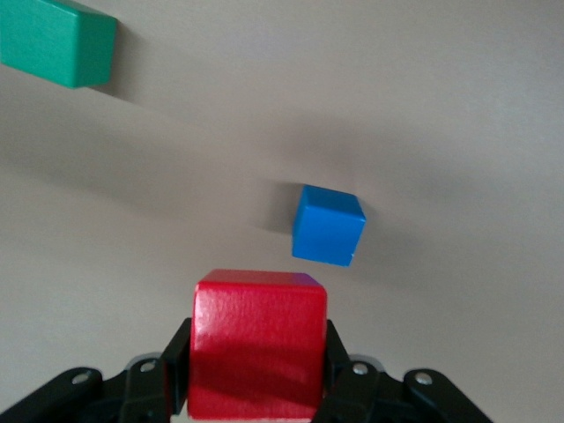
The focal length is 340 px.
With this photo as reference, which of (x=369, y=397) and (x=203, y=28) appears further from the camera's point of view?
(x=203, y=28)

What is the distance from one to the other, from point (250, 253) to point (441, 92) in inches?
8.58

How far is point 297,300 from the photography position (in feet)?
0.41

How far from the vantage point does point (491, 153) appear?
0.953ft

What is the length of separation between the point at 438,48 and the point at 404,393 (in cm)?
25.0

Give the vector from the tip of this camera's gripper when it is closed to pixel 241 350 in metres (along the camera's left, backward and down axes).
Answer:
(0.005, 0.042, -0.010)

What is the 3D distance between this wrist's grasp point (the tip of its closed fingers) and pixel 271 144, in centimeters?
17.2

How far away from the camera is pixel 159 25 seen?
0.830 feet

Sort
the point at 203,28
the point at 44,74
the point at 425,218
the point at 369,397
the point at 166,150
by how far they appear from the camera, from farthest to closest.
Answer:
the point at 425,218 → the point at 166,150 → the point at 203,28 → the point at 44,74 → the point at 369,397

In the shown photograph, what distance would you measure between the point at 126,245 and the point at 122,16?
199 millimetres

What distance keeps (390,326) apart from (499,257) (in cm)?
13.1

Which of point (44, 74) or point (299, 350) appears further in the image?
point (44, 74)

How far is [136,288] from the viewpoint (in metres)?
0.35

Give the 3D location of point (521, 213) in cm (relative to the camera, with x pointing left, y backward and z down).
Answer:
(-22.0, -31.4, 0.1)

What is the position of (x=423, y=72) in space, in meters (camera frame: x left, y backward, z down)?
(-0.109, -0.265, -0.110)

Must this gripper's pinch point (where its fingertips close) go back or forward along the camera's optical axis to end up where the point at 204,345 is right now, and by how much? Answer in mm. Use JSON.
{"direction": "back", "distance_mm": 42}

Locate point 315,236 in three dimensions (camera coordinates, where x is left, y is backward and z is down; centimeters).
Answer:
(-2.6, -27.6, 1.9)

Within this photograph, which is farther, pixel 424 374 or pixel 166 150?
pixel 166 150

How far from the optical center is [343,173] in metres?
0.30

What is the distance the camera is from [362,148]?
290 millimetres

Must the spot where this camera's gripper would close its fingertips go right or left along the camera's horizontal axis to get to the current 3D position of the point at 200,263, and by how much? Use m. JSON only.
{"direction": "left", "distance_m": 0.073}

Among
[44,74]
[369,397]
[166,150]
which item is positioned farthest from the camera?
[166,150]

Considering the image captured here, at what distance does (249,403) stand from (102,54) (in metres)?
0.25

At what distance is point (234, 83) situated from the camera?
269 mm

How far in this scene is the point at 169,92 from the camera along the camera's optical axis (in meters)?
0.27

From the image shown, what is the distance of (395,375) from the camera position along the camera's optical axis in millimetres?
405
